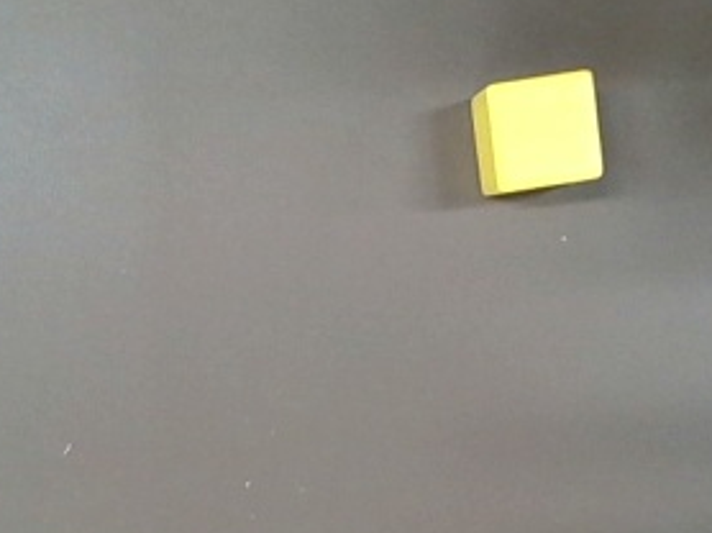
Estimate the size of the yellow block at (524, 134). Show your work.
Physical size ≈ 5.6 cm
Edges: (477, 141), (599, 125)
Size in the image = √((599 − 477)² + (141 − 125)²) = 123 px
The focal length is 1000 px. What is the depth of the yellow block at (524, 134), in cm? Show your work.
Distance = focal length × physical size ÷ size in the image = 1000 × 5.6 ÷ 123 = 45.5 cm
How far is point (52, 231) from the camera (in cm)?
51.9
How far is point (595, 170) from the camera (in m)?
0.460
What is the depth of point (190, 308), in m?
0.525
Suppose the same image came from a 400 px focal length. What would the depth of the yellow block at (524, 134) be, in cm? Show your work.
Distance = focal length × physical size ÷ size in the image = 400 × 5.6 ÷ 123 = 18.2 cm
